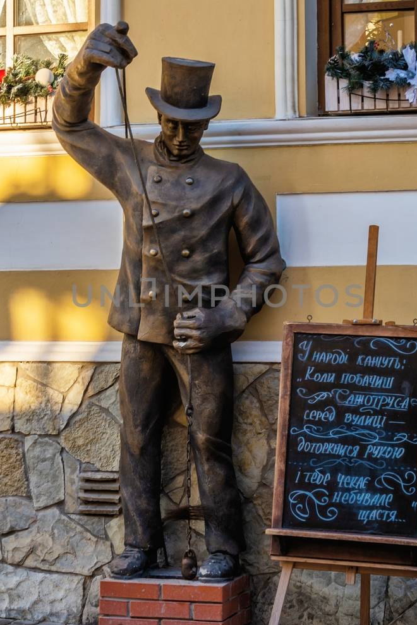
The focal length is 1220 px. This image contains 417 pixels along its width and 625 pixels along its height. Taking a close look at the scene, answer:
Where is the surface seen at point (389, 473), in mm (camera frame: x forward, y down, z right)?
(5203, 685, 773)

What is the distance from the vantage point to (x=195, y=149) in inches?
221

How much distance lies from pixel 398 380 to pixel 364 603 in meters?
1.05

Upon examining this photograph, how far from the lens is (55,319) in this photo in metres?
6.14

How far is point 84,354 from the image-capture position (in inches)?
238

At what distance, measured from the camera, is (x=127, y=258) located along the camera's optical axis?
5.73 m

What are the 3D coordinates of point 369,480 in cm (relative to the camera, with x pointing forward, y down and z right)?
(522, 72, 69)

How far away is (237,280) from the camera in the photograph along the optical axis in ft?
19.3

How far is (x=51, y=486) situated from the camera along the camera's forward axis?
6.09 meters

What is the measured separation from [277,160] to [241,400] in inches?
46.0

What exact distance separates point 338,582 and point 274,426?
78 cm

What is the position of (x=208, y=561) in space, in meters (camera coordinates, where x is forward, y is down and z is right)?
(5.56, 1.13, 0.00)

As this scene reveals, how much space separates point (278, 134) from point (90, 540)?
7.19 feet

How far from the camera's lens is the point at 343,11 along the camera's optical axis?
603 cm

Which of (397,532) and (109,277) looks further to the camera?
(109,277)

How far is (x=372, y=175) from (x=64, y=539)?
7.69 feet

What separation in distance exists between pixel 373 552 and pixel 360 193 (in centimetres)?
169

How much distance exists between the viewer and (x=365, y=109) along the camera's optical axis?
5.78 metres

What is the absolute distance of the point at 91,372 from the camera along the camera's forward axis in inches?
238

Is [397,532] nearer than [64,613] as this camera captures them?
Yes
